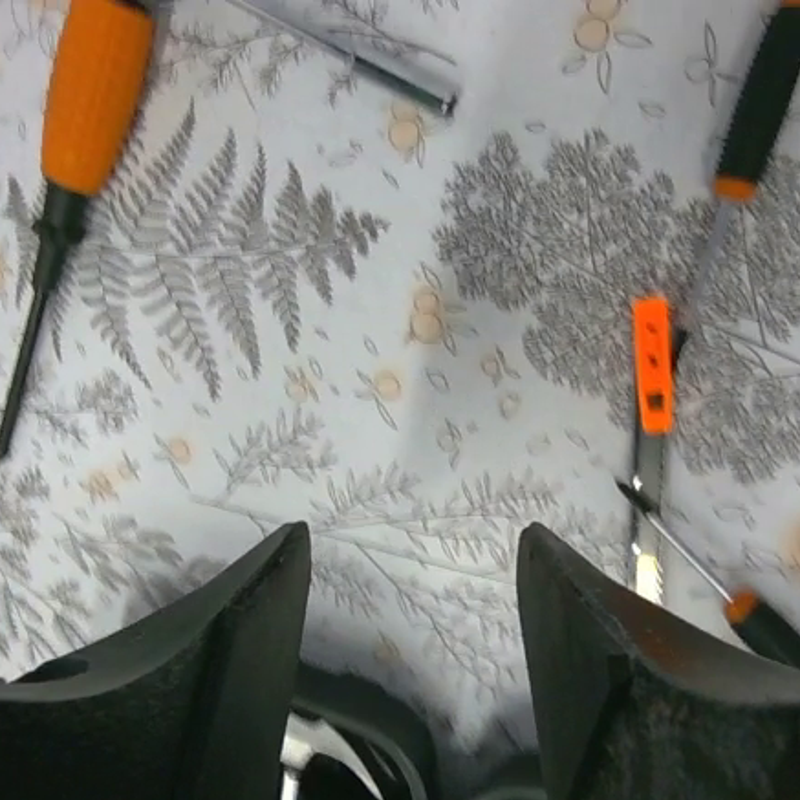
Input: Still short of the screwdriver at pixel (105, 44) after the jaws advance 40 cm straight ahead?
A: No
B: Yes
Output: A
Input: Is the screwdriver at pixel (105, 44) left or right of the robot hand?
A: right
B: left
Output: B
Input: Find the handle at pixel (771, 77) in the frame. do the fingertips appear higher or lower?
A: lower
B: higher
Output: A
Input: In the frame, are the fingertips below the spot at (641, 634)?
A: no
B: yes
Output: A
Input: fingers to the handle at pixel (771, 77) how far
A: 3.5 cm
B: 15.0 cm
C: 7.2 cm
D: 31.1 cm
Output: B
